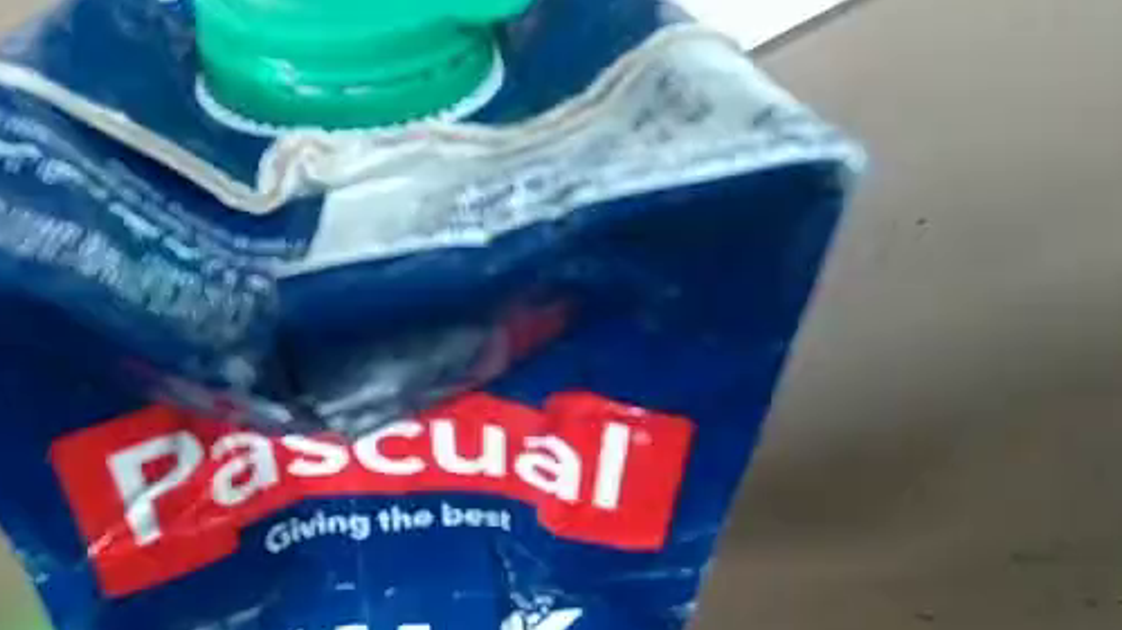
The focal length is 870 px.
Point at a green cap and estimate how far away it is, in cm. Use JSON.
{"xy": [356, 25], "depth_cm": 8.0}
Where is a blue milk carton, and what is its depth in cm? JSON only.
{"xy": [399, 469], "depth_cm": 7.6}
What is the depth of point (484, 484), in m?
0.078
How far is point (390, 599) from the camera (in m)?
0.081
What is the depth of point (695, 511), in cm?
8.1
